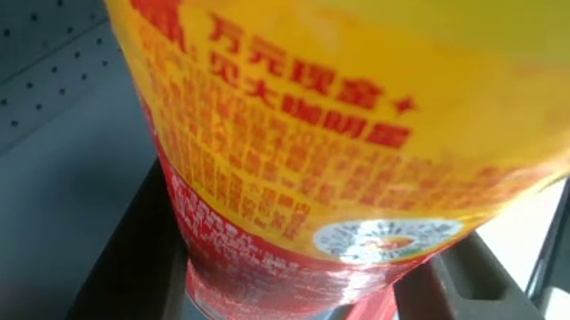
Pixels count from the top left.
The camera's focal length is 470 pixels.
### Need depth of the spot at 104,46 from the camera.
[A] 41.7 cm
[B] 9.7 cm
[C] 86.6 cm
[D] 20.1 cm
A

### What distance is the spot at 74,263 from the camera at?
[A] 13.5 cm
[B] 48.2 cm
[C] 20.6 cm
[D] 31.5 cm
D

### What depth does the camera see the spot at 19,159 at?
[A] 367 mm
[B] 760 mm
A

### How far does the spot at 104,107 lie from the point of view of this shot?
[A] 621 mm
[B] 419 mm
B

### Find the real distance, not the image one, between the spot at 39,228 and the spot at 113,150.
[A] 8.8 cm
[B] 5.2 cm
A

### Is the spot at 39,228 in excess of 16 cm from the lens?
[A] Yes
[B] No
A

